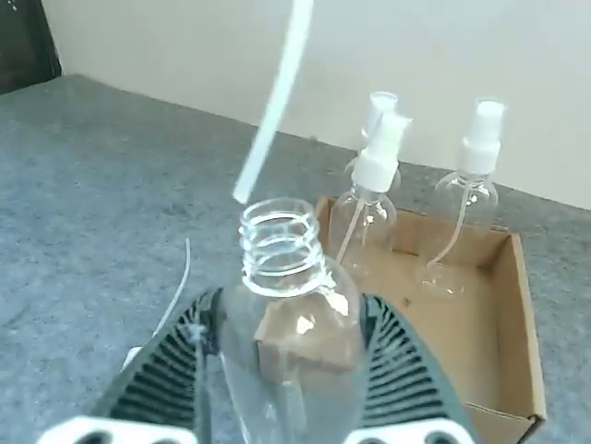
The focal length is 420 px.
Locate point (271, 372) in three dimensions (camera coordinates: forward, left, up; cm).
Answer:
(10.8, 0.9, -3.9)

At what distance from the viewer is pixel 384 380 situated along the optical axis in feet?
0.292

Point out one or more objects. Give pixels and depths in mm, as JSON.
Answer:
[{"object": "box", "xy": [503, 343], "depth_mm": 271}]

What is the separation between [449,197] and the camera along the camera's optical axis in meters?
0.275

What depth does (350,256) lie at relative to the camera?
0.263 metres

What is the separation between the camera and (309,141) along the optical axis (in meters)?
0.515

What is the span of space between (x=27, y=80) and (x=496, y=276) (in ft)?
2.361

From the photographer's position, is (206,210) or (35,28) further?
(35,28)

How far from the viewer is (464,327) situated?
0.955 ft

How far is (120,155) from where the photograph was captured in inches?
18.64

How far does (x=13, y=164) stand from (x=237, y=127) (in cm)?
25.4

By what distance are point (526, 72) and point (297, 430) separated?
38.3 centimetres

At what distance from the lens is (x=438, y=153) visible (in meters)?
0.457

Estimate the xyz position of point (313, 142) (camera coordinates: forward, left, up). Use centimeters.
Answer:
(51.6, -1.0, 9.9)

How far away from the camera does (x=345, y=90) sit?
469mm

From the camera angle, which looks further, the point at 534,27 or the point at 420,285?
the point at 534,27

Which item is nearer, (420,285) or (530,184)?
(420,285)

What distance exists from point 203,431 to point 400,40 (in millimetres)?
416
